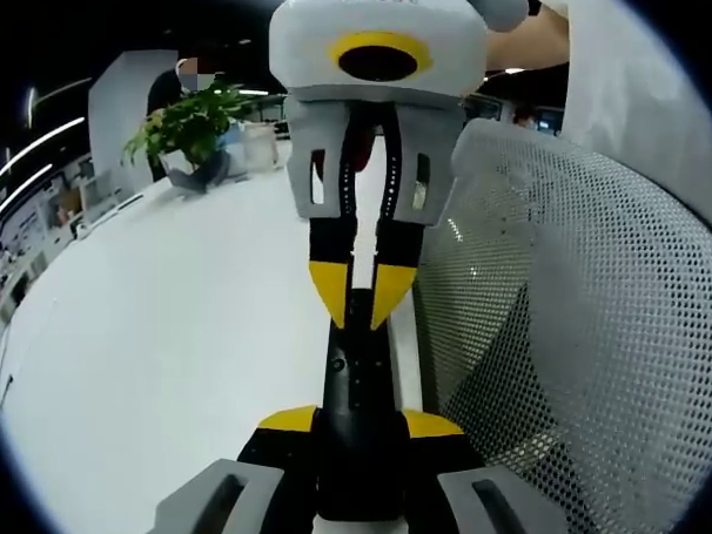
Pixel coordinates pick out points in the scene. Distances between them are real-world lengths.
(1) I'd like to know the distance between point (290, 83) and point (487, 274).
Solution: ~19 centimetres
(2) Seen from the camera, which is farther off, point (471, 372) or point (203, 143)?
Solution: Point (203, 143)
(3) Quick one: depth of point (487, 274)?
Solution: ~18 centimetres
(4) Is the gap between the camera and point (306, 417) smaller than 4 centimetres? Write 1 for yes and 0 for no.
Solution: 0
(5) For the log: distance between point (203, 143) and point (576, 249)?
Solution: ~73 centimetres
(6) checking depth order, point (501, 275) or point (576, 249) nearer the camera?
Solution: Point (576, 249)
